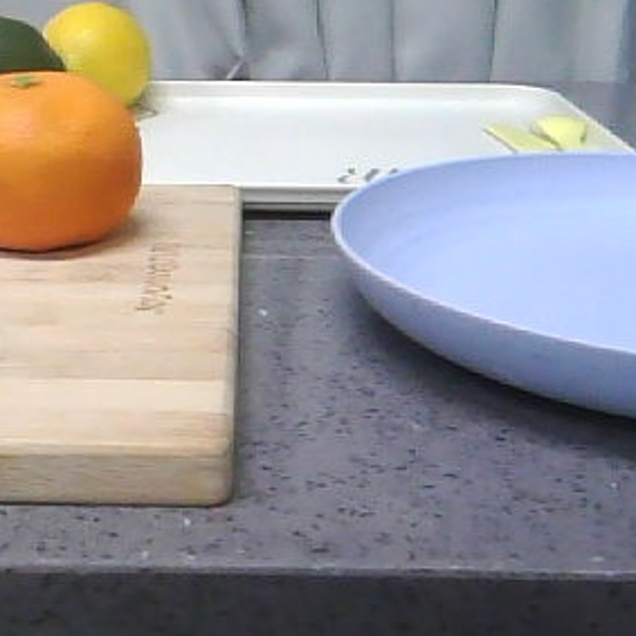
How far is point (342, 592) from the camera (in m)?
0.24
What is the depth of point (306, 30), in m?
0.81
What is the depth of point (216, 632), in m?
0.25
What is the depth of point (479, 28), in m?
0.81
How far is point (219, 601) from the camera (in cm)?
24.6
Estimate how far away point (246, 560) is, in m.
0.24
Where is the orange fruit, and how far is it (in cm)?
(25, 160), 36.2 cm
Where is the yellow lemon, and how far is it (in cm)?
(95, 41), 63.8 cm
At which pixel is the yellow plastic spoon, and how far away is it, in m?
(562, 131), 0.601 m
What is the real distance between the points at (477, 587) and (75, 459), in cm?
9.6
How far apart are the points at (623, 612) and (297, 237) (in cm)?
27.3
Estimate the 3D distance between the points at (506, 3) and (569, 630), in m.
0.66
